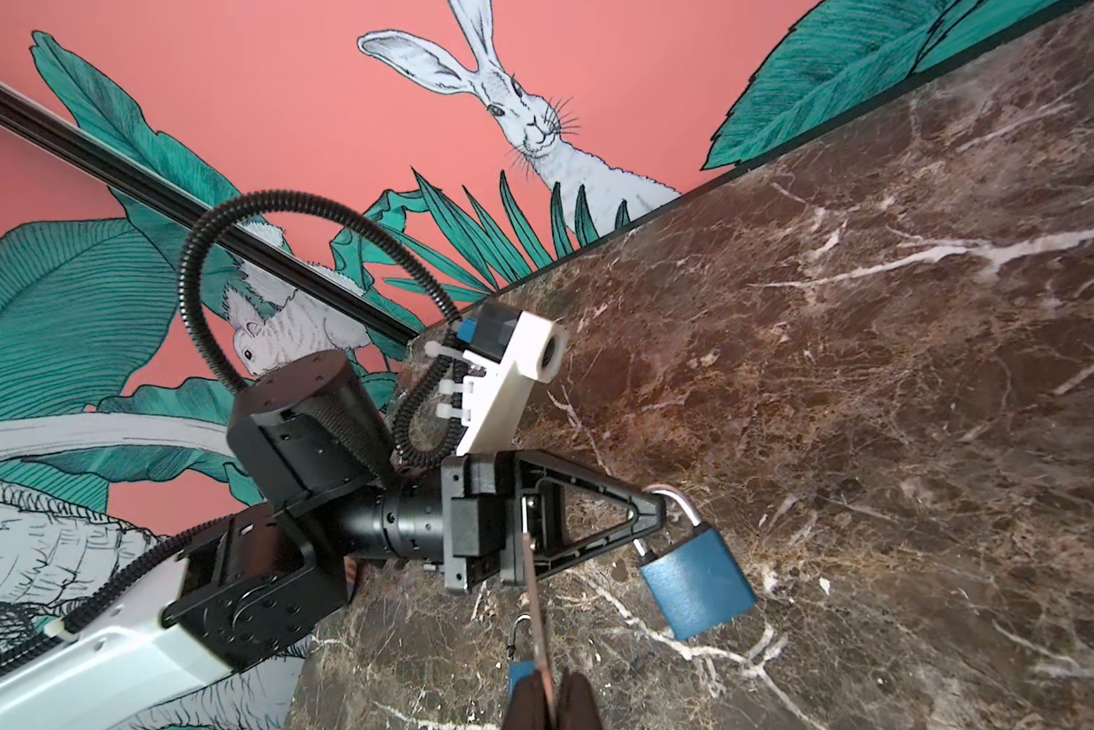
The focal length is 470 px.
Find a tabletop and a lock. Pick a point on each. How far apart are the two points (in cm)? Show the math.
Tabletop: at (971, 359), depth: about 25.1 cm
Lock: at (697, 587), depth: about 22.7 cm
Difference across the image: about 18.7 cm
Depth difference = 25.1 - 22.7 = 2.4 cm
Total distance = sqrt(difference across the image^2 + depth difference^2) = sqrt(18.7^2 + 2.4^2) = 18.9 cm
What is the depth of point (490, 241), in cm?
65.2
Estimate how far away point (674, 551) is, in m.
0.231
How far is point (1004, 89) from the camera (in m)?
0.285
